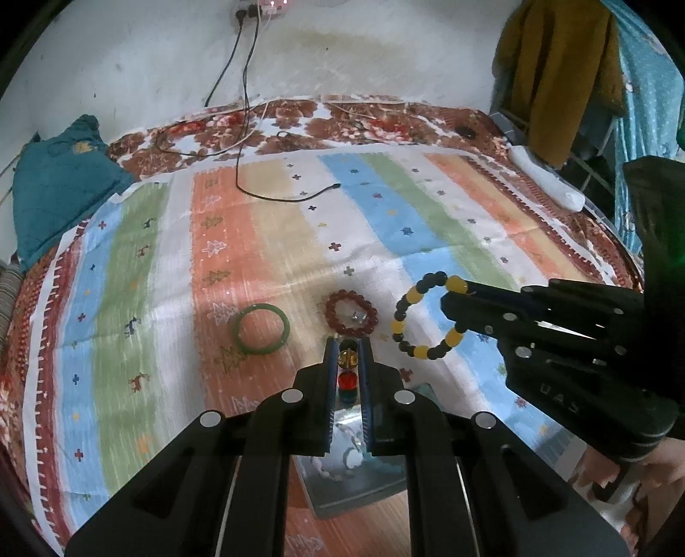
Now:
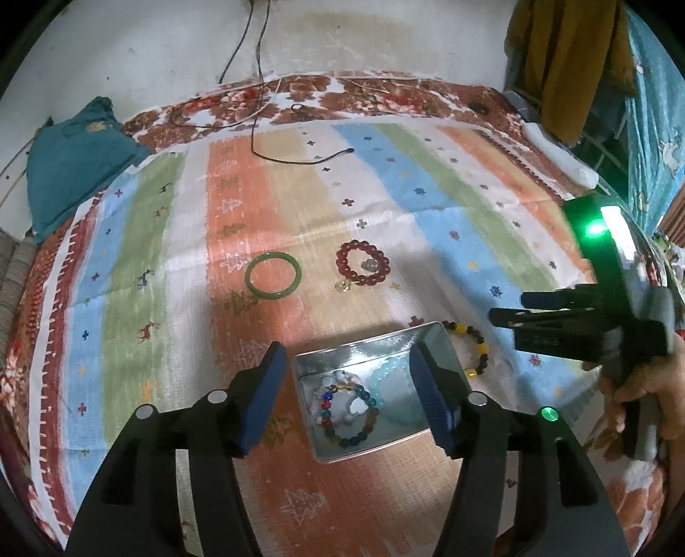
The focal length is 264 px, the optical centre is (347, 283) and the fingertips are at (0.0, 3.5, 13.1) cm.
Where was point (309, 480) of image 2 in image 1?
[307, 526]
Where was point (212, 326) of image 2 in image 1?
[203, 383]
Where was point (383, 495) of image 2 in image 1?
[378, 538]
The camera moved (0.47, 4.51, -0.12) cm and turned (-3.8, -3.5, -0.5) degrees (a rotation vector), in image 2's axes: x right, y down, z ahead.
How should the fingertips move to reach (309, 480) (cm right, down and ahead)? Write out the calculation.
Same point in image 1: (307, 526)
Lens distortion: too large to triangulate
Depth by eye ≈ 19.2 cm
Right of the camera ≈ -3.5 cm
Down from the camera ≈ 18.2 cm
From the fingertips = (right, down, depth) - fingertips = (-3.5, 18.2, 19.2) - (0.0, 3.5, 13.1) = (-3.5, 14.7, 6.1) cm
Between the fingers? no
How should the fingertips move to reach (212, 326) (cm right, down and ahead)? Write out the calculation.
Same point in image 1: (203, 383)
Lens distortion: too large to triangulate
Depth by eye ≈ 27.2 cm
Right of the camera ≈ -15.4 cm
Down from the camera ≈ 5.0 cm
From the fingertips = (right, down, depth) - fingertips = (-15.4, 5.0, 27.2) - (0.0, 3.5, 13.1) = (-15.4, 1.5, 14.1) cm
Between the fingers? no
